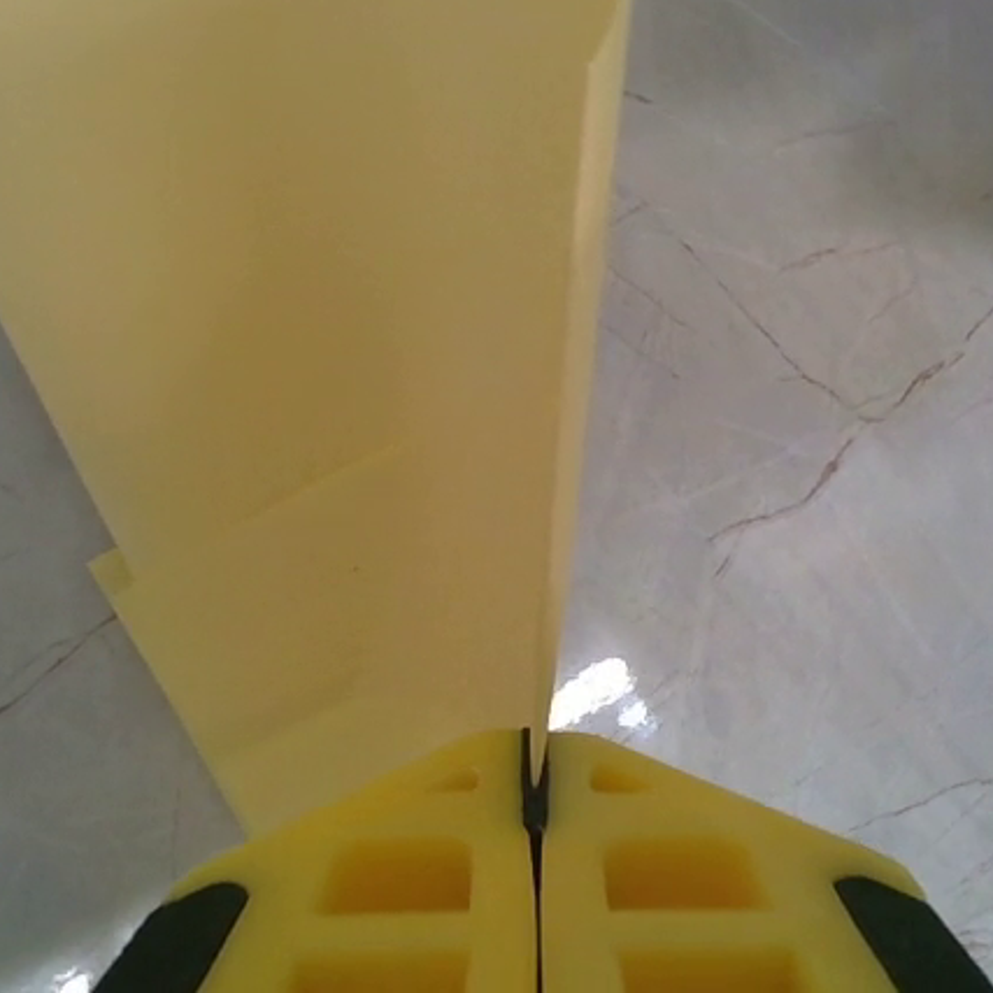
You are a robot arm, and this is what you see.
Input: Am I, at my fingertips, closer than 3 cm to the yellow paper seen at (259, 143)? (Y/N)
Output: N.
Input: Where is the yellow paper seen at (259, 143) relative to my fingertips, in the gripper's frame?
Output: Left by 2.9 cm, up by 5.8 cm, forward by 3.1 cm.
